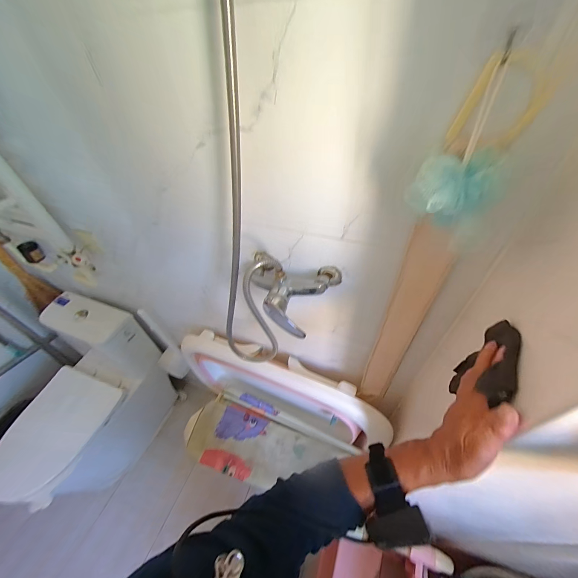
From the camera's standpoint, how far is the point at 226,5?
272mm

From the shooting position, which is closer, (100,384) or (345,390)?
(345,390)

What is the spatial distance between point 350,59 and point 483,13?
12.4cm

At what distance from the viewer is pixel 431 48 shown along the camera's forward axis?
281mm

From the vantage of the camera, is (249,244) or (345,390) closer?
(249,244)

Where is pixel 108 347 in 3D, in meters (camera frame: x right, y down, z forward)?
(-0.774, 0.250, 1.153)

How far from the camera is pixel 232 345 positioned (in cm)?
68.5

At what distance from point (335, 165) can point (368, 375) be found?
569mm

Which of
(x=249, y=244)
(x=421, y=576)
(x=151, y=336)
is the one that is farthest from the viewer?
(x=151, y=336)

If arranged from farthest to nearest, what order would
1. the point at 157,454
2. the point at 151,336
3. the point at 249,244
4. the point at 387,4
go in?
the point at 157,454 > the point at 151,336 > the point at 249,244 > the point at 387,4

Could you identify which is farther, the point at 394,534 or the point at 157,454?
the point at 157,454

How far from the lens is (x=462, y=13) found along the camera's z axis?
257 millimetres

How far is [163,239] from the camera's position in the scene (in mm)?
1094

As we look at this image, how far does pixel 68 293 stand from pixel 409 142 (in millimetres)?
1373

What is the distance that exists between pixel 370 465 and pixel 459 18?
0.500 meters

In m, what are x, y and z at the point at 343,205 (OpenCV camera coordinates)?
(0.090, -0.137, 0.440)

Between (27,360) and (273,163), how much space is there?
1785mm

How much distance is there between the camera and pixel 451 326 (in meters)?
0.539

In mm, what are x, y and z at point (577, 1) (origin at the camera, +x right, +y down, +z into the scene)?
(242, -241, 225)

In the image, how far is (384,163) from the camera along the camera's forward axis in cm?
37.0

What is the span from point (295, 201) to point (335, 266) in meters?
0.151

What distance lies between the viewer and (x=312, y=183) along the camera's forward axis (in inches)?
17.23

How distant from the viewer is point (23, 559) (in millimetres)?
1192
